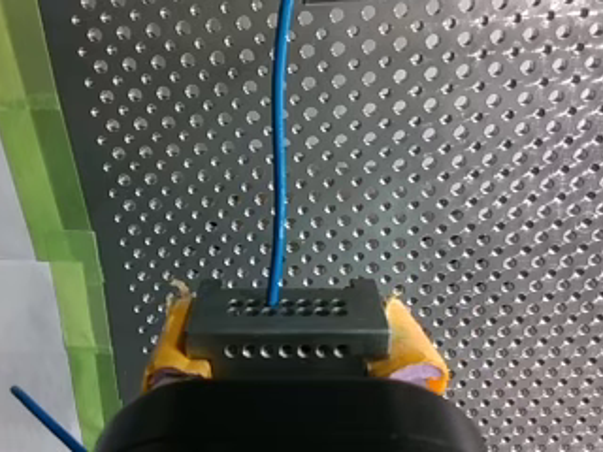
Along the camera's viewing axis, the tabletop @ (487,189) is 0.410 metres out.
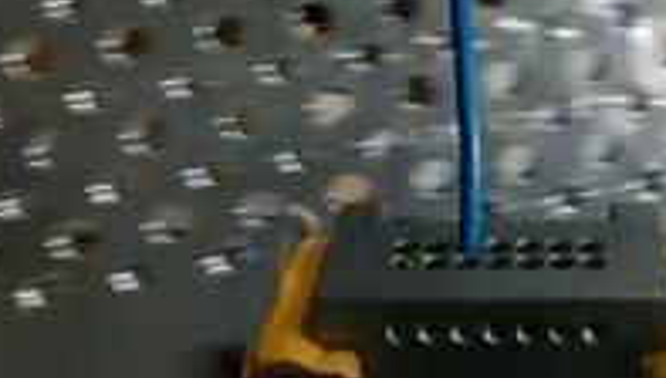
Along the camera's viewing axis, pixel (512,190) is 0.233 metres out.
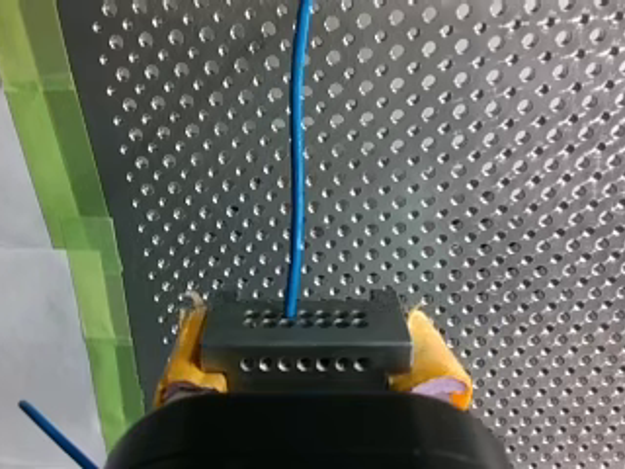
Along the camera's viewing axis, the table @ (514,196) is 0.413 metres out.
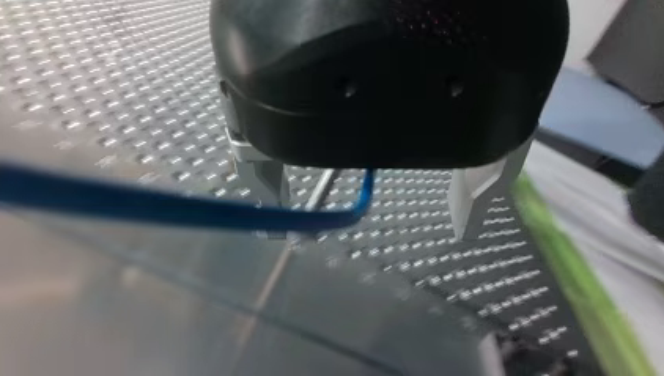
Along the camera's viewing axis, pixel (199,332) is 0.168 metres out.
